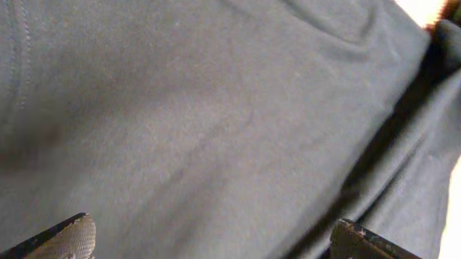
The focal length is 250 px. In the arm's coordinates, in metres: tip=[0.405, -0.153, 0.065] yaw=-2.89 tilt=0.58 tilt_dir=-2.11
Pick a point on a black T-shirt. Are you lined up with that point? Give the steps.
Black T-shirt: pixel (198, 116)
Where the gripper would land: (164, 183)
Offset right in the picture ≈ 0.022 m
Offset up in the picture ≈ 0.046 m
Picture right, in the arm's axes = (cos(yaw), sin(yaw)) = (cos(-2.89), sin(-2.89)) = (-0.969, -0.249)
Picture up, in the arm's axes = (-sin(yaw), cos(yaw)) = (0.249, -0.969)
Move = offset right × picture right + offset up × picture up = 0.022 × (-0.969, -0.249) + 0.046 × (0.249, -0.969) = (-0.010, -0.050) m
New position = tip + move = (0.405, -0.153) + (-0.010, -0.050) = (0.395, -0.203) m
Distance to move = √((-0.010)² + (-0.050)²) = 0.051 m
Lined up (within 0.02 m)? 0.051 ≥ 0.02, so no
